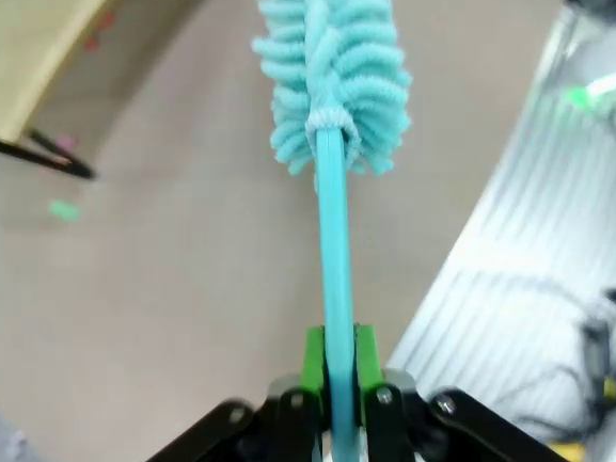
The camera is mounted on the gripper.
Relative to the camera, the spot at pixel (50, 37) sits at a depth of 247 mm.
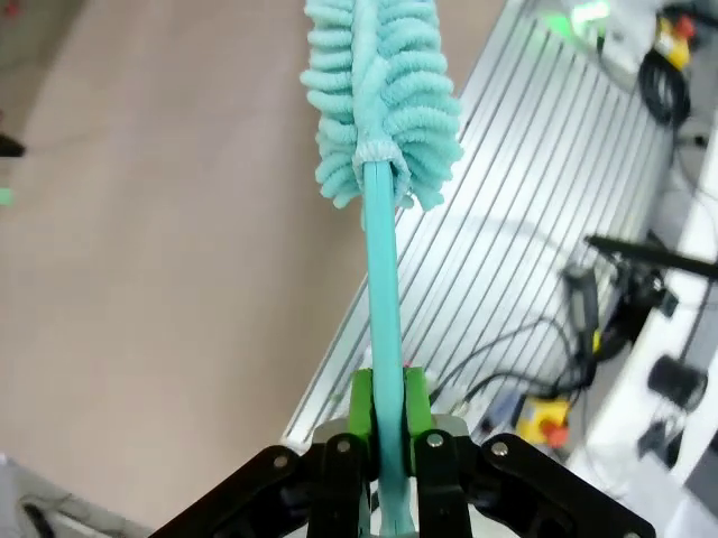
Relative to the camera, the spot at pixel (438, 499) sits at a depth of 79 mm.
